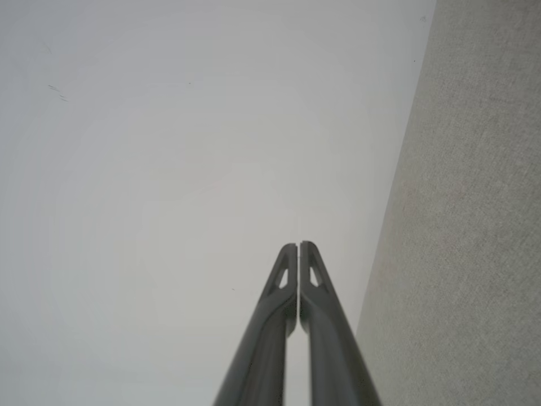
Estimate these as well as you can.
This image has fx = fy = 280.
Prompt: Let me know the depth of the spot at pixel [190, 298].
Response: 761 millimeters.

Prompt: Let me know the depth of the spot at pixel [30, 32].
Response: 480 millimeters.

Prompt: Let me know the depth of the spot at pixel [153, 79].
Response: 512 millimeters.

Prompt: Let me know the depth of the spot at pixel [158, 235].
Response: 669 millimeters.

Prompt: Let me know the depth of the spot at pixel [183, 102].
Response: 530 millimeters.

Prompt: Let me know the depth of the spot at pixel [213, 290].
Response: 747 millimeters.

